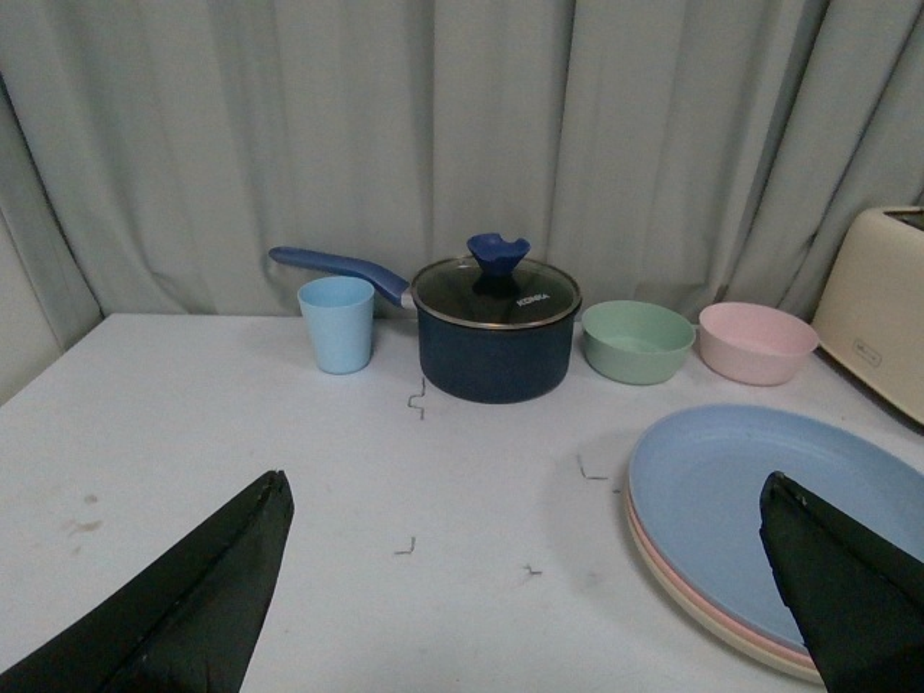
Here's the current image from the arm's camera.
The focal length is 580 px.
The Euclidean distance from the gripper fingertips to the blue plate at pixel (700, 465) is 41.8 cm.
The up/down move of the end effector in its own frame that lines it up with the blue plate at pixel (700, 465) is 24.3 cm down.
